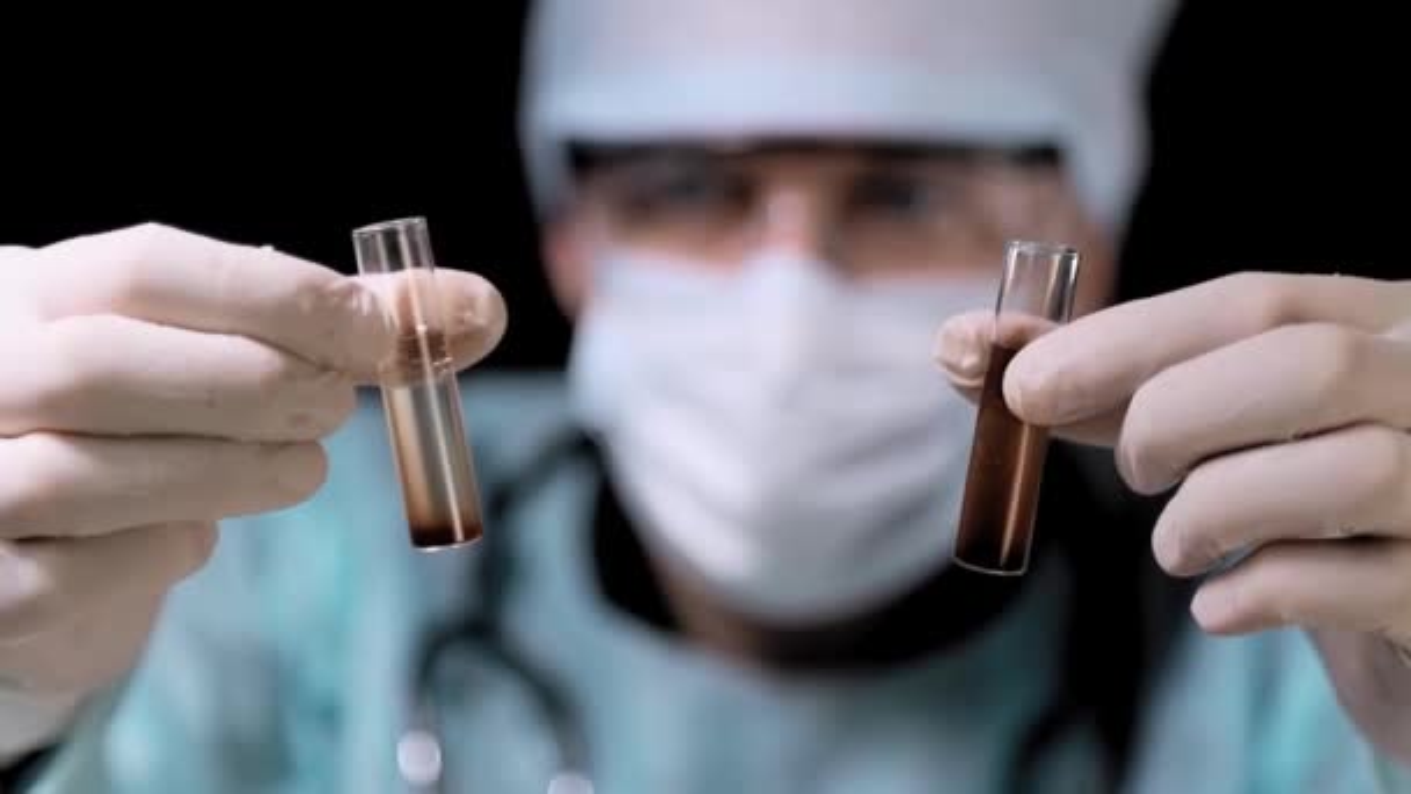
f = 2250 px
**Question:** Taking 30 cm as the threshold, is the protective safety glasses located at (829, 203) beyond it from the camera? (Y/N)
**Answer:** Y

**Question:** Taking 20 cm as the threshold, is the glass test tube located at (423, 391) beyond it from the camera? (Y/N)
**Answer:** Y

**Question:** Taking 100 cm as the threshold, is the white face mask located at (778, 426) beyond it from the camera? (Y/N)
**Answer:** N

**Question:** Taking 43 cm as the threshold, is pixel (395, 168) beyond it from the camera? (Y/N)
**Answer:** Y

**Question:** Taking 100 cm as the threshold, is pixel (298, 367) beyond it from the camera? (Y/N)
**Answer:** N

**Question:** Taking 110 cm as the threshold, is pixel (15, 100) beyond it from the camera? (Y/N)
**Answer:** N

